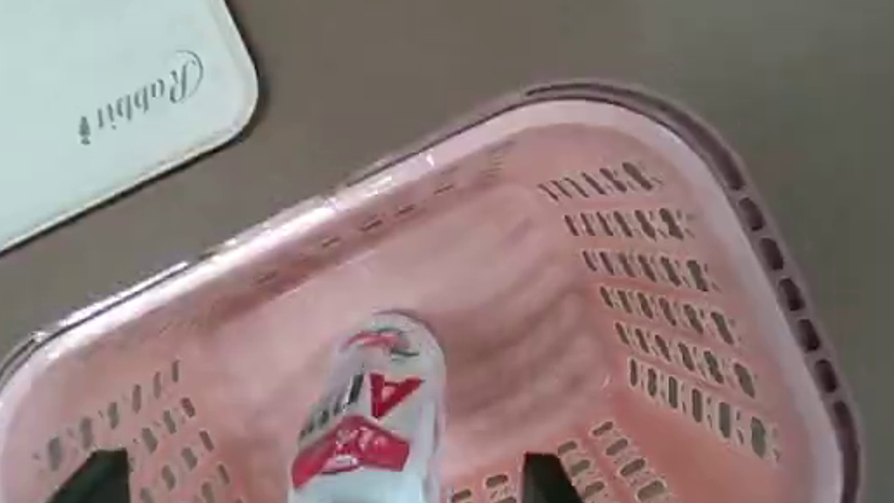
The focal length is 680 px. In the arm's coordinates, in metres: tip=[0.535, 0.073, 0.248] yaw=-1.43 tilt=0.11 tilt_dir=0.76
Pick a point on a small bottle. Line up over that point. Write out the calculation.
Small bottle: at (366, 469)
Spot straight below the gripper: (377, 336)
Error right in the image: about 0.005 m
Error up in the image: about -0.018 m
Image right, in the arm's axes = (cos(yaw), sin(yaw)) = (cos(-1.43), sin(-1.43)) = (0.140, -0.990)
Image up, in the arm's axes = (-sin(yaw), cos(yaw)) = (0.990, 0.140)
Move = error right * image right + error up * image up = 0.005 * (0.140, -0.990) + (-0.018) * (0.990, 0.140) = (-0.017, -0.007) m
New position = tip + move = (0.535, 0.073) + (-0.017, -0.007) = (0.518, 0.066) m
Length of the move = sqrt((-0.017)^2 + (-0.007)^2) = 0.018 m
Lined up to begin with (within 0.02 m)? 0.018 < 0.02, so yes
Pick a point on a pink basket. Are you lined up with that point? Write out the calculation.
Pink basket: at (581, 240)
Spot straight below the gripper: (377, 336)
Error right in the image: about 0.106 m
Error up in the image: about 0.045 m
Image right, in the arm's axes = (cos(yaw), sin(yaw)) = (cos(-1.43), sin(-1.43)) = (0.140, -0.990)
Image up, in the arm's axes = (-sin(yaw), cos(yaw)) = (0.990, 0.140)
Move = error right * image right + error up * image up = 0.106 * (0.140, -0.990) + 0.045 * (0.990, 0.140) = (0.059, -0.099) m
New position = tip + move = (0.535, 0.073) + (0.059, -0.099) = (0.594, -0.026) m
Length of the move = sqrt(0.059^2 + (-0.099)^2) = 0.115 m
Lined up (within 0.02 m)? 0.115 >= 0.02, so no
